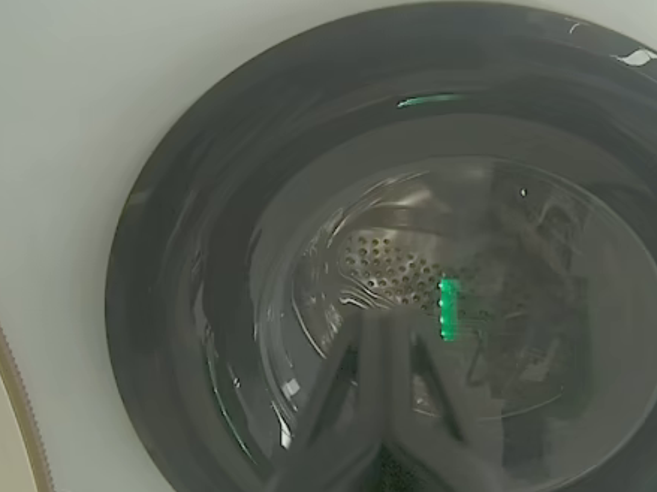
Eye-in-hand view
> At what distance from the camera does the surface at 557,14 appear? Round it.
~37 centimeters
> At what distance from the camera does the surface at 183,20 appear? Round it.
~43 centimeters
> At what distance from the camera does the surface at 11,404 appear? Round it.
~55 centimeters
